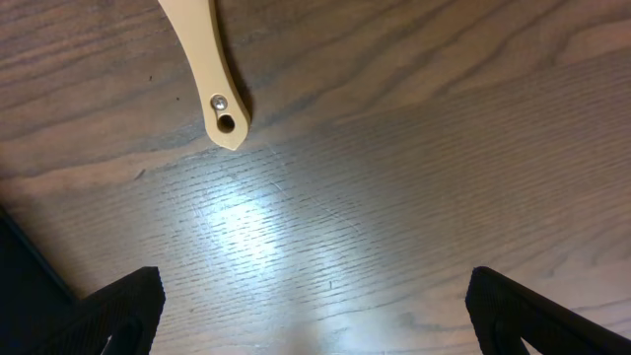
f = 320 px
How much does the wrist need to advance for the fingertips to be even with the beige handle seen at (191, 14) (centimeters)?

10.9 centimeters along the approach axis.

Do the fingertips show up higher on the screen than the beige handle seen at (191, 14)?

No.

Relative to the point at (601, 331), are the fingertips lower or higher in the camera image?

In the camera image, the fingertips appear higher than the point at (601, 331).

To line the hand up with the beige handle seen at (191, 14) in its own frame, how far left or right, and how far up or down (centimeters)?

You'd move 6.2 centimeters left and 7.9 centimeters up.

